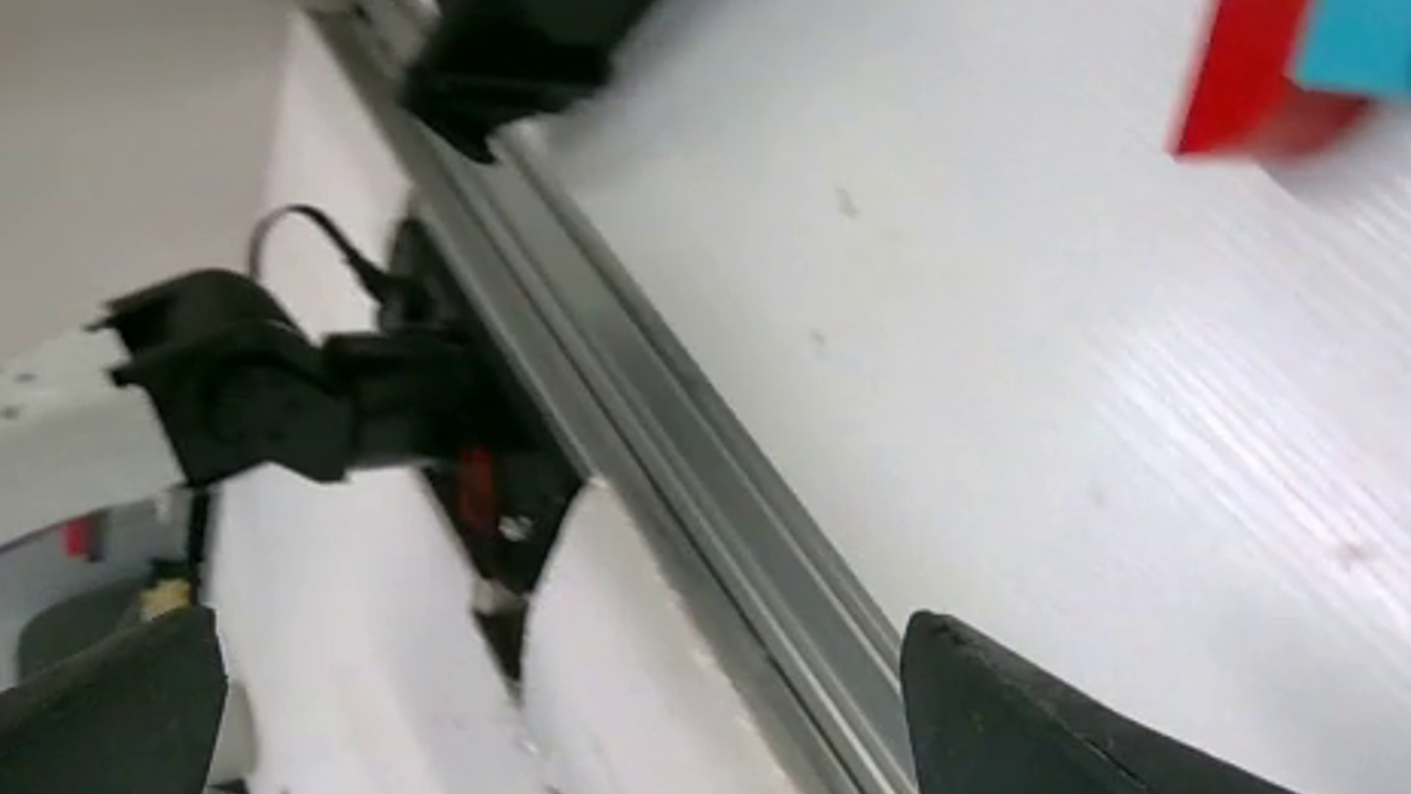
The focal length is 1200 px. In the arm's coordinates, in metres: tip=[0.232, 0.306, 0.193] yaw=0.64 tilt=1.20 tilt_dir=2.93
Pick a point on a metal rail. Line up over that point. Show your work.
Metal rail: pixel (798, 631)
Where the gripper would land: (1321, 541)
Gap right in the picture ≈ -0.172 m
Gap up in the picture ≈ -0.052 m
Picture right, in the arm's axes = (cos(yaw), sin(yaw)) = (cos(0.64), sin(0.64)) = (0.802, 0.597)
Picture up, in the arm's axes = (-sin(yaw), cos(yaw)) = (-0.597, 0.802)
Move = gap right × picture right + gap up × picture up = -0.172 × (0.802, 0.597) + (-0.052) × (-0.597, 0.802) = (-0.107, -0.144) m
New position = tip + move = (0.232, 0.306) + (-0.107, -0.144) = (0.125, 0.162) m
Distance to move = √((-0.107)² + (-0.144)²) = 0.179 m
Lined up to begin with (within 0.02 m)? 0.179 ≥ 0.02, so no
